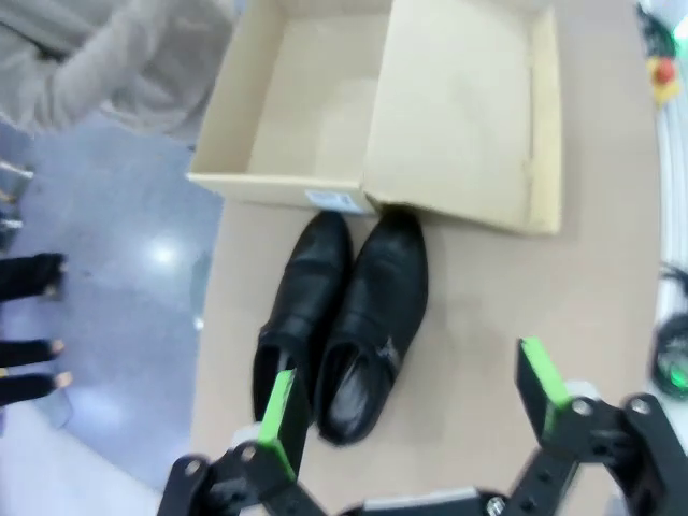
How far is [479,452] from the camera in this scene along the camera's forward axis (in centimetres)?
41.5

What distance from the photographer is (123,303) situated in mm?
1719

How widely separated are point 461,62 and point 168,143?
171.4cm

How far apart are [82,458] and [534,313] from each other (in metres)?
2.503

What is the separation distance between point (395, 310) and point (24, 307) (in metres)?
2.800

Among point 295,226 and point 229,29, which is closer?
point 295,226

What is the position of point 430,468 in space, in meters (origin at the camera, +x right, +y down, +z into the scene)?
(0.105, 0.251, 0.428)

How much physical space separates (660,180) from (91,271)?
2297 millimetres

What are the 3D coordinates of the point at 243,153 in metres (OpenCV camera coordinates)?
(-0.141, -0.154, 0.514)

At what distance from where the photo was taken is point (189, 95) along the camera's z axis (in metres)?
0.631

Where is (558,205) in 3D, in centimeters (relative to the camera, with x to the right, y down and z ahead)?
(23.4, -6.4, 38.2)

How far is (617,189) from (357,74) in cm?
38.3

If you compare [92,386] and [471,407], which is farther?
[92,386]

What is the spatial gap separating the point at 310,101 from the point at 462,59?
0.223 m

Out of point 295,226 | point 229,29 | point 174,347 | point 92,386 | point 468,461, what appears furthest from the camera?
point 92,386

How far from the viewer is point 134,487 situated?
1.626 meters

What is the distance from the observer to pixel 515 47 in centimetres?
43.0

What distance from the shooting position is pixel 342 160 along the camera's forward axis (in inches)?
19.45

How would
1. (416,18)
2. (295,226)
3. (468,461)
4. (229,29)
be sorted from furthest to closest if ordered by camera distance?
(229,29)
(295,226)
(468,461)
(416,18)

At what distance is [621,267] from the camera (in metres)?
0.389

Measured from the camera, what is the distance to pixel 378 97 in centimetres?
36.8

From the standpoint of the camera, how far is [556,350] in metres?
0.403
